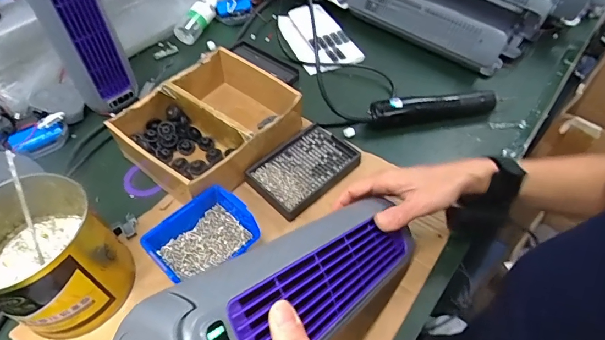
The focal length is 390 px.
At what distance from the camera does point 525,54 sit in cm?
73.5

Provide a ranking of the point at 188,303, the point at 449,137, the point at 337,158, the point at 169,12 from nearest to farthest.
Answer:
1. the point at 188,303
2. the point at 337,158
3. the point at 449,137
4. the point at 169,12

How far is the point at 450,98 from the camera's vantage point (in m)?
0.608

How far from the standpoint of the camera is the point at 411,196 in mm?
393

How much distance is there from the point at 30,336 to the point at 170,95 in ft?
1.070

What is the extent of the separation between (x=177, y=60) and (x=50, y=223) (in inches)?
14.62

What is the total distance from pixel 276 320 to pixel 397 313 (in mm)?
247

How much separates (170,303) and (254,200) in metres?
0.317

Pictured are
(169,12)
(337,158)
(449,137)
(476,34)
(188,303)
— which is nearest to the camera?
(188,303)

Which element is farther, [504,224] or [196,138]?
[196,138]

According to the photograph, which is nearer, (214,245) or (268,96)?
(214,245)

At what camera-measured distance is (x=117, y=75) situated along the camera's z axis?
0.586 meters

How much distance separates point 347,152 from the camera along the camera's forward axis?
0.546m

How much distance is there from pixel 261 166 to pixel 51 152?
12.11 inches

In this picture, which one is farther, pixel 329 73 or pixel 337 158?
pixel 329 73

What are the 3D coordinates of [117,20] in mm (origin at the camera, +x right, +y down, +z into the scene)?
(-317, -255, 673)

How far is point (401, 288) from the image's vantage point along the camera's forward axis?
1.454ft

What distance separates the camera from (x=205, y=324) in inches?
7.63

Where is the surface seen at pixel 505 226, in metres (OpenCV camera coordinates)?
(0.246, 0.068, 0.476)

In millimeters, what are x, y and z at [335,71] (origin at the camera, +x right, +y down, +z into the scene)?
(59, -174, 693)

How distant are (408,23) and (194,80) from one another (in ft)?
1.359

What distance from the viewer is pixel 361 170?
54.7 centimetres

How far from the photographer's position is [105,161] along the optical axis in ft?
1.836
